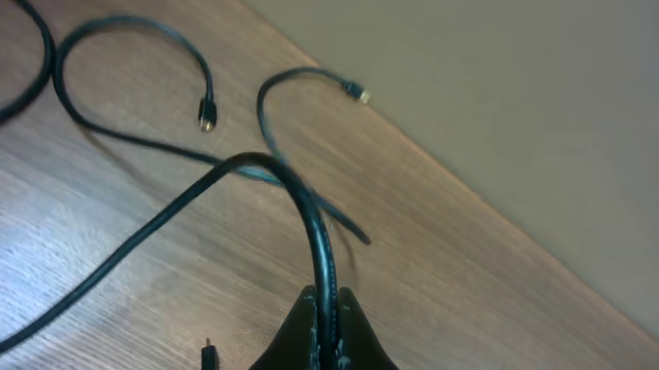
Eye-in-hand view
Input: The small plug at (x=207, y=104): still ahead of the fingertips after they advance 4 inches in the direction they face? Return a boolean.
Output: True
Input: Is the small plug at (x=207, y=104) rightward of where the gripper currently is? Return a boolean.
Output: False
